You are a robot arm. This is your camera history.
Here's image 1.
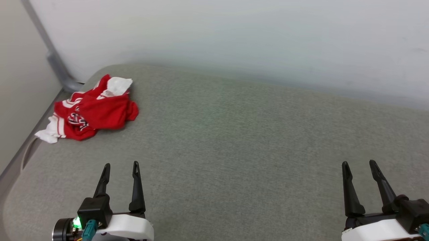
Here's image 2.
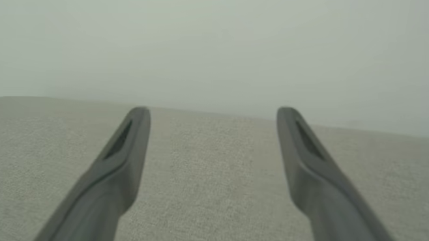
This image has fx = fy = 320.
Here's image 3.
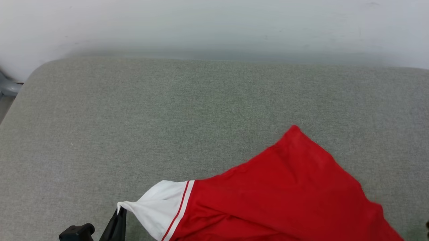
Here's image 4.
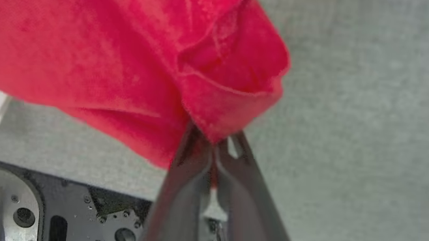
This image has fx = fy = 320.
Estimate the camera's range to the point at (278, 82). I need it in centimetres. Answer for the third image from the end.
62.8 centimetres.
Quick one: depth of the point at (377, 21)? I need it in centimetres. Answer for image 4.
9.9 centimetres.
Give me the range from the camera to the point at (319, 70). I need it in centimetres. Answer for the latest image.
10.8 centimetres.
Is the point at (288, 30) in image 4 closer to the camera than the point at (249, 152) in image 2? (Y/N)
Y.
